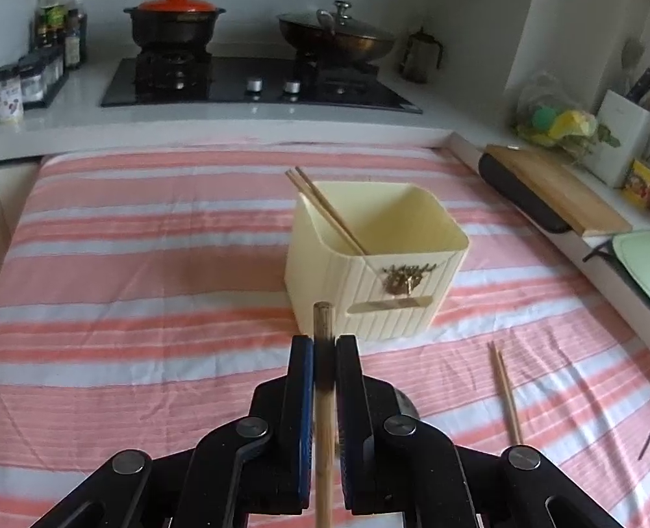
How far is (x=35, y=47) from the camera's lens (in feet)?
2.333

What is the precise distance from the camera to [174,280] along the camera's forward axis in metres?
0.435

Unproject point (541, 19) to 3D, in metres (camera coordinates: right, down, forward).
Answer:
(0.600, -0.660, 0.831)

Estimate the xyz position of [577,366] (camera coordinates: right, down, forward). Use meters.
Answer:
(0.334, 0.139, 0.444)

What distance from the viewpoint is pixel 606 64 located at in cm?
79.2

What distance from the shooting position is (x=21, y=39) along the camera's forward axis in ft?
2.096

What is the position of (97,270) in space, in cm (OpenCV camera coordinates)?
(-26.7, 1.0, 41.8)

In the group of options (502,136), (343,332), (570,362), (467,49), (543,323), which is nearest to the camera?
(343,332)

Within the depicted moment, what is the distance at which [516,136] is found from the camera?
97.3 cm

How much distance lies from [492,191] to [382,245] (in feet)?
1.419

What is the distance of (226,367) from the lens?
36.8 centimetres

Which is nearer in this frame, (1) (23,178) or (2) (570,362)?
(2) (570,362)

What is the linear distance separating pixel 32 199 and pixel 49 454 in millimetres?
413

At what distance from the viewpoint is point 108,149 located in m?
0.626

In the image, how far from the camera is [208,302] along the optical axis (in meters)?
0.421

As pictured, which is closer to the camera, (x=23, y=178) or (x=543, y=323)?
(x=543, y=323)

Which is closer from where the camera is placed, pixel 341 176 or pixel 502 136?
pixel 341 176

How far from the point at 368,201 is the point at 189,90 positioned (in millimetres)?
555

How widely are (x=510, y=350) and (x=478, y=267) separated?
15.3 cm

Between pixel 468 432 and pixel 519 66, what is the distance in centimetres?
98.6

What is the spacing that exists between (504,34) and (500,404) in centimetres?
99.8

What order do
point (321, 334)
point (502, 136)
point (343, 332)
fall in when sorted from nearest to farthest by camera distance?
1. point (321, 334)
2. point (343, 332)
3. point (502, 136)

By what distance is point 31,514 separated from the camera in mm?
206
